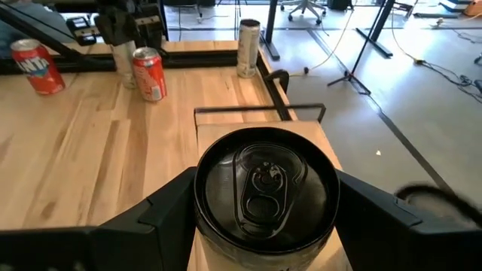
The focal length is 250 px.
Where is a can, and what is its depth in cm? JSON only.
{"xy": [250, 27], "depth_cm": 64.1}
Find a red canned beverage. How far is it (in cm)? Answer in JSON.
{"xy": [31, 56], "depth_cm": 54.4}
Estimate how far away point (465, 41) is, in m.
3.29
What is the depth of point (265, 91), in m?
0.70
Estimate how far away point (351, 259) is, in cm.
8.5
